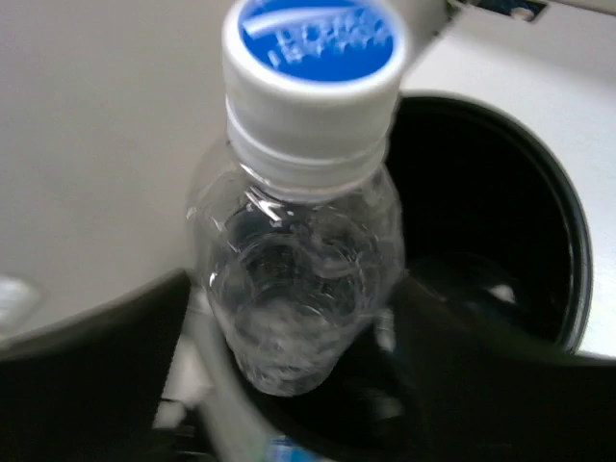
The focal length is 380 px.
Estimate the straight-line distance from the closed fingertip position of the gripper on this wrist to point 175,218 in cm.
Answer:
52.7

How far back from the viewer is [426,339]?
0.365 feet

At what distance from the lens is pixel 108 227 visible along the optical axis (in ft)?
1.881

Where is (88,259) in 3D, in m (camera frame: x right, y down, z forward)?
(-0.348, 0.036, 0.591)

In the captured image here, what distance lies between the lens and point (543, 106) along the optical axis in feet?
1.584

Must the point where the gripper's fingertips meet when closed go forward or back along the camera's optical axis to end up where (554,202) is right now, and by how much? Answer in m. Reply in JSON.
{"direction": "forward", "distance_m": 0.047}

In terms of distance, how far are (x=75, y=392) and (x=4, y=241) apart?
22.00 inches

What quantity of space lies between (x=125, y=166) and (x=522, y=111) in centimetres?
54.5

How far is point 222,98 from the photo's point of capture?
0.535 metres

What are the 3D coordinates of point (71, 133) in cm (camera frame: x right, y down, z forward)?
(-29.3, -12.8, 46.2)

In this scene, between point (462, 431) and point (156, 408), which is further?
point (156, 408)

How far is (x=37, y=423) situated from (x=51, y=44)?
0.466 metres

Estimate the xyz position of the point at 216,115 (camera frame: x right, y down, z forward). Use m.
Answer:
(-0.134, -0.177, 0.546)

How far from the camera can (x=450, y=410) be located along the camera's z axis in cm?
9.2

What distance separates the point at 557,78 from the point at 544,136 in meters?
0.086

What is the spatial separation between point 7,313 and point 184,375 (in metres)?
0.289

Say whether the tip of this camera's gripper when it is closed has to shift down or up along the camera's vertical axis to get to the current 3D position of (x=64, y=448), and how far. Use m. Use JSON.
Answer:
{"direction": "down", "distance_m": 0.027}

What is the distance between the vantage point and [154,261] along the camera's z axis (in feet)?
2.183

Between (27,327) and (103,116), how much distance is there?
0.392 metres

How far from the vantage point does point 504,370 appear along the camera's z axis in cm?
6.7

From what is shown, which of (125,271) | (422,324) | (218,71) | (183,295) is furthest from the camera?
(125,271)

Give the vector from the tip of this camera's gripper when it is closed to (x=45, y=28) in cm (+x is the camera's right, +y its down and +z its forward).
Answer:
(-26.6, -23.3, 23.8)

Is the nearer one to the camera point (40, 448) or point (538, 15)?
point (40, 448)

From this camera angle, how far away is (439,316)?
100 millimetres

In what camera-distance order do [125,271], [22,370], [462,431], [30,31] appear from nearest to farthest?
1. [22,370]
2. [462,431]
3. [30,31]
4. [125,271]

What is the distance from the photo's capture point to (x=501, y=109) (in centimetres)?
51.2

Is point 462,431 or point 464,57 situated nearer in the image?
point 462,431
